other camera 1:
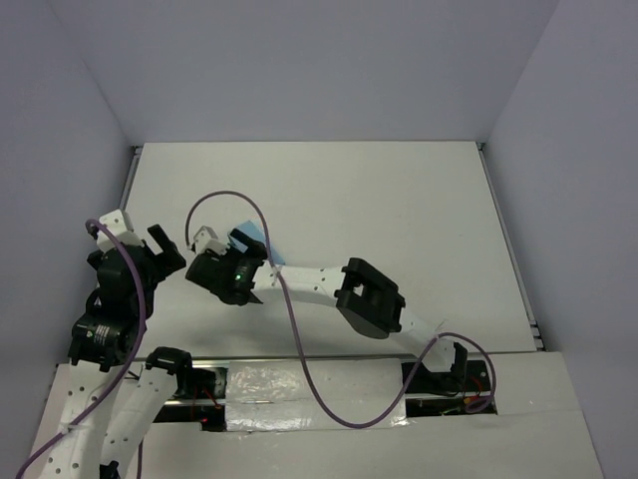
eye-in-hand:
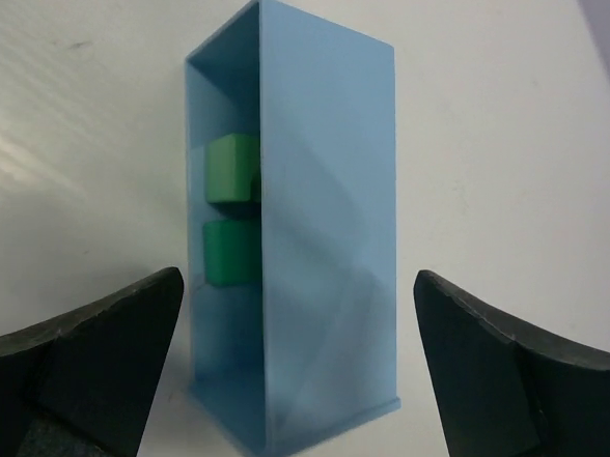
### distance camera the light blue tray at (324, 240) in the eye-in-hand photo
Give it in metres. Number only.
0.160

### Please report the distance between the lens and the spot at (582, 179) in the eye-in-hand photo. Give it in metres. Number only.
0.455

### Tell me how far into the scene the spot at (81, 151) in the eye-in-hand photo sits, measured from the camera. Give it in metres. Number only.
0.174

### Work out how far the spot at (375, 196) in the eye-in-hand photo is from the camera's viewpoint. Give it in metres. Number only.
0.175

